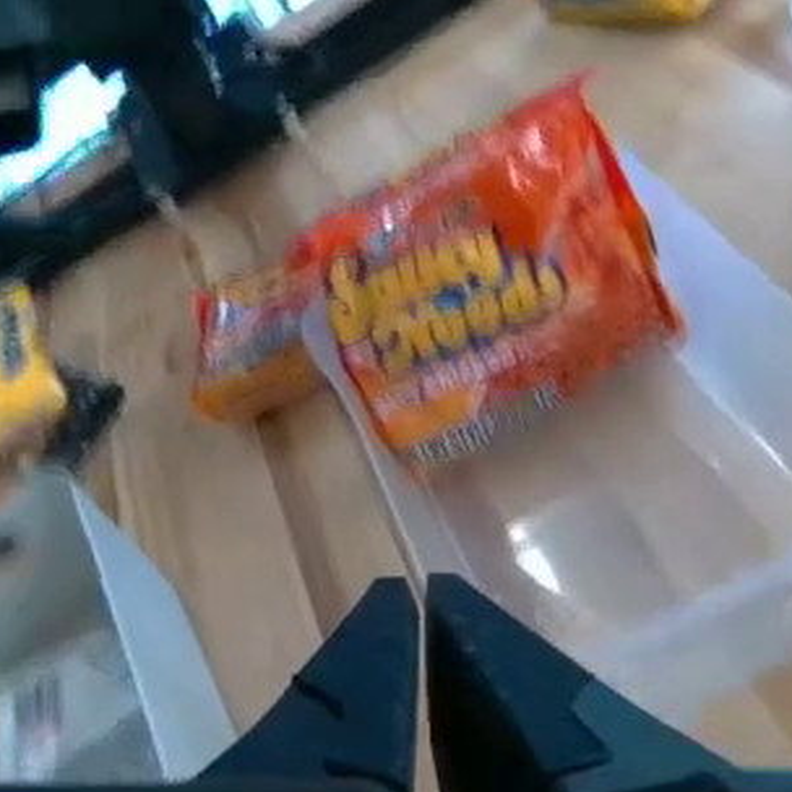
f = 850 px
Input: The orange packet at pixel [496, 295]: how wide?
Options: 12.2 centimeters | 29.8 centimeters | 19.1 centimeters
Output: 12.2 centimeters
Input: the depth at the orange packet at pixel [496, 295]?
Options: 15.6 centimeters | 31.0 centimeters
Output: 31.0 centimeters
